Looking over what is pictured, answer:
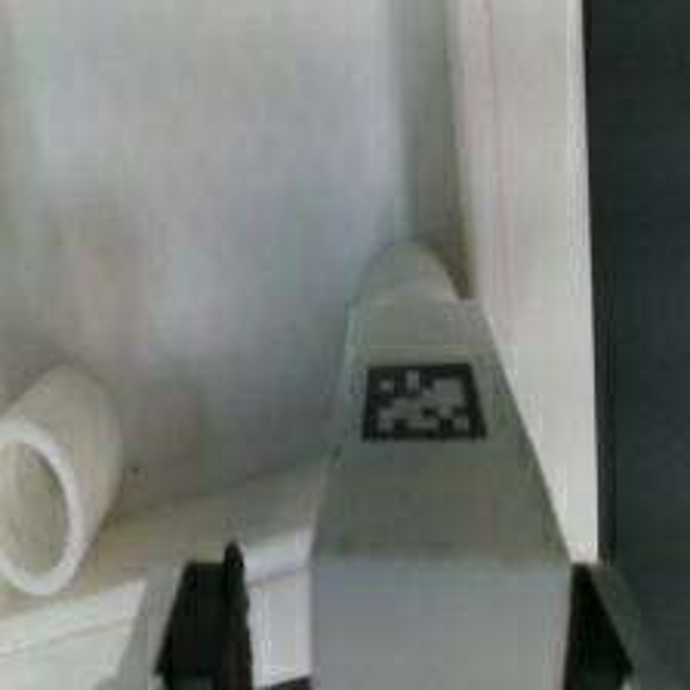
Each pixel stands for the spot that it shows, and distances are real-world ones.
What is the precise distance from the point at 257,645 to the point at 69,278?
0.089 meters

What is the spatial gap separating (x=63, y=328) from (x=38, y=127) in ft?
0.119

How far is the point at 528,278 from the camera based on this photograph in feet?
0.407

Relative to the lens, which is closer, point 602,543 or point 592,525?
point 592,525

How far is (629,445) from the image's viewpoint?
0.533 ft

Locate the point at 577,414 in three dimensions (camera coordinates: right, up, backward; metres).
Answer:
(0.061, -0.011, -0.131)

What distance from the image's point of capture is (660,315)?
0.506 feet

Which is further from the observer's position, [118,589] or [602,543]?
[602,543]

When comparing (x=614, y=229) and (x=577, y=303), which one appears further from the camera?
(x=614, y=229)

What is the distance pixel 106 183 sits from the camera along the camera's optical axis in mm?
151

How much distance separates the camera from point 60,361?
0.534 ft

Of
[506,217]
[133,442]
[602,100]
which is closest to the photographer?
[506,217]

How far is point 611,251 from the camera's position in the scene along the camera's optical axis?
15.1 centimetres

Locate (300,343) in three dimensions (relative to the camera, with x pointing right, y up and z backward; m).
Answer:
(-0.016, -0.001, -0.157)

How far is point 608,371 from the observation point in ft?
0.518

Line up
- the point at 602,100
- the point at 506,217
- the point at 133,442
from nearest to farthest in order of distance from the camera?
the point at 506,217 → the point at 602,100 → the point at 133,442

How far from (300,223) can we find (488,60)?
0.062 metres

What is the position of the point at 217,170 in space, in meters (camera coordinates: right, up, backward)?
(-0.040, 0.029, -0.148)

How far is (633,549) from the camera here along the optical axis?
0.557ft

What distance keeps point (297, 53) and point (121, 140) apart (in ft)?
0.183

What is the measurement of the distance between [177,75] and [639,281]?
0.145 meters

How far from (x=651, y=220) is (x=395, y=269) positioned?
3.16 inches

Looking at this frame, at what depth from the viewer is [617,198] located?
148 millimetres
